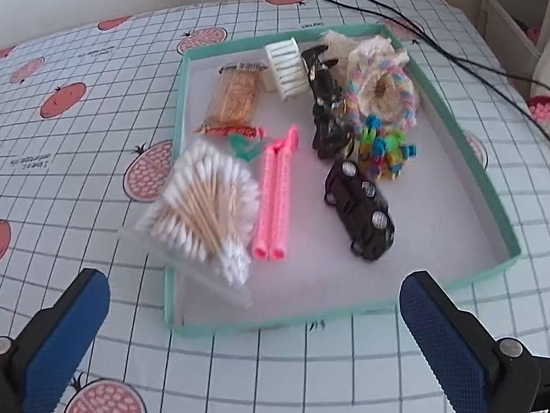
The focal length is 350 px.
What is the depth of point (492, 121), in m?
0.29
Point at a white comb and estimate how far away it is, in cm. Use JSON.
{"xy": [286, 66], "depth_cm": 30.1}
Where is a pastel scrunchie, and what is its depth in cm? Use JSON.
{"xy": [383, 92], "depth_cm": 30.0}
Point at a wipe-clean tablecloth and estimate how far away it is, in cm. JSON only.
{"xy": [29, 137], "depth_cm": 37.3}
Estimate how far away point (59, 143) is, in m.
0.35
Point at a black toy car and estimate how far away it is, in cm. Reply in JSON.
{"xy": [360, 209], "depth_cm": 22.2}
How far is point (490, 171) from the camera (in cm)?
25.2
